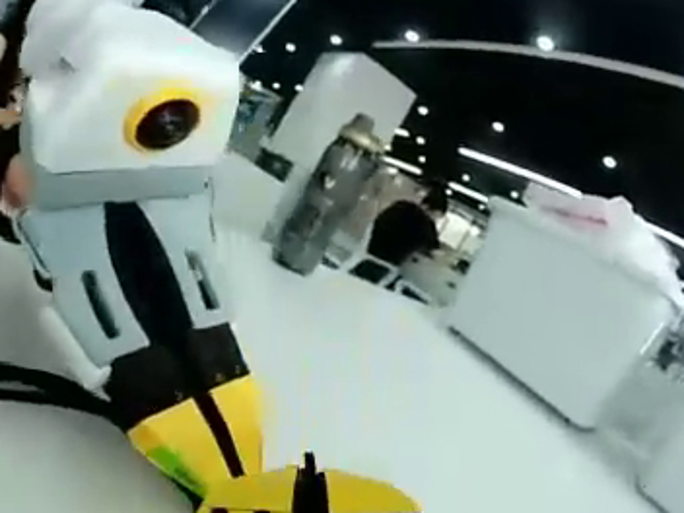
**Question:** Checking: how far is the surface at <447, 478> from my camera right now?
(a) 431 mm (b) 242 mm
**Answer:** b

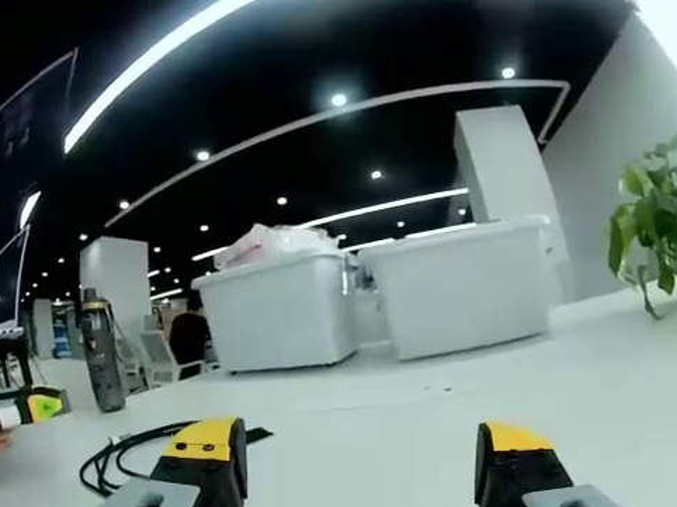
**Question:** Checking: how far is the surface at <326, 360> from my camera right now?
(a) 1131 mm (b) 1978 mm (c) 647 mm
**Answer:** c

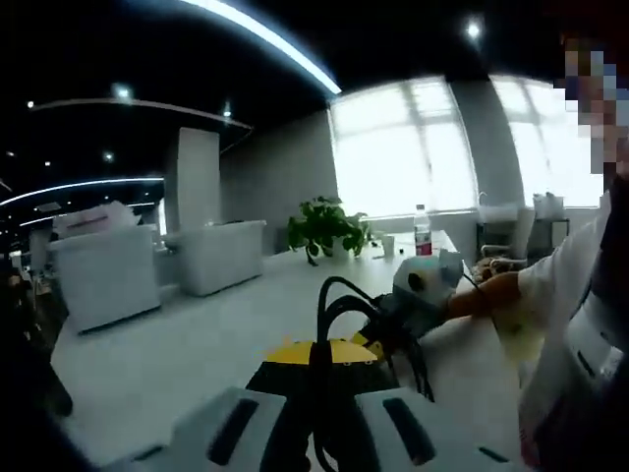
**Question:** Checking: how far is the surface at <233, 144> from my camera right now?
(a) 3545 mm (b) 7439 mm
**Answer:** a

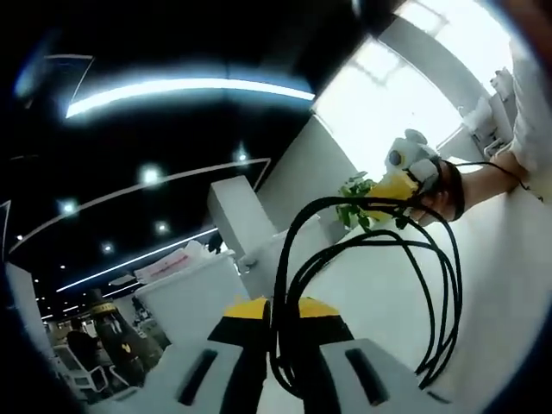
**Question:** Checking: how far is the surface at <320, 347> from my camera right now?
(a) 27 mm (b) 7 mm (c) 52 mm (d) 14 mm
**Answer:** c

